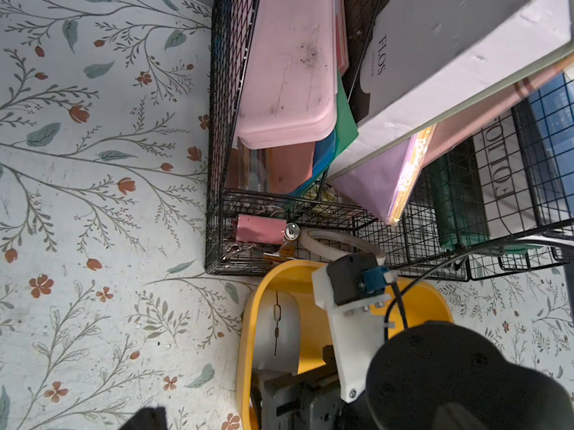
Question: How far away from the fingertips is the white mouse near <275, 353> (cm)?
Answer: 21.0

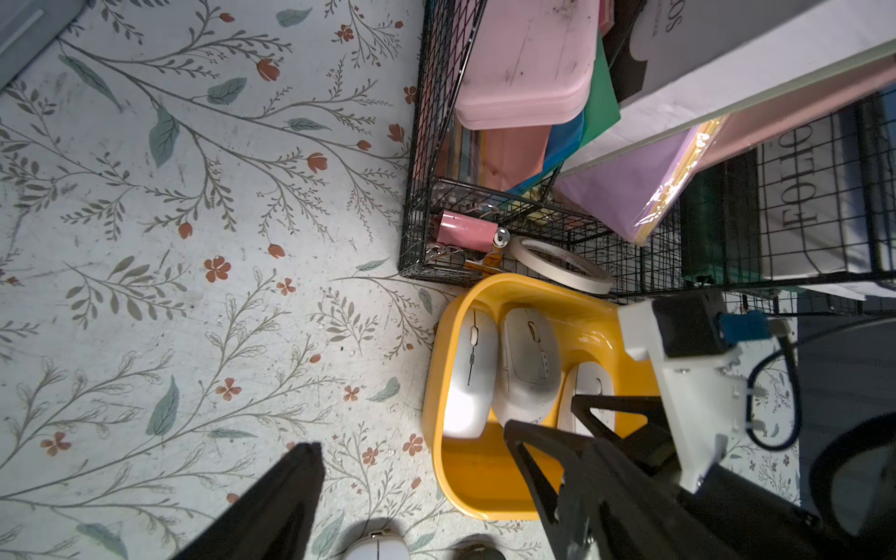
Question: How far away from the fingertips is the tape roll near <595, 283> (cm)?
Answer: 20.1

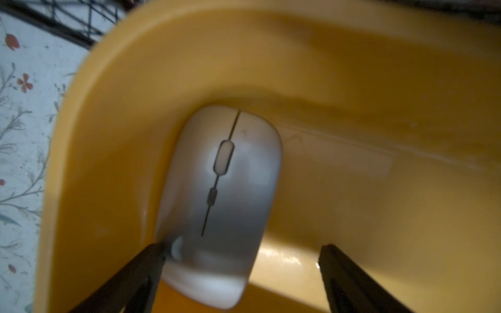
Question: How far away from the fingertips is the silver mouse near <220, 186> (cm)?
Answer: 4.0

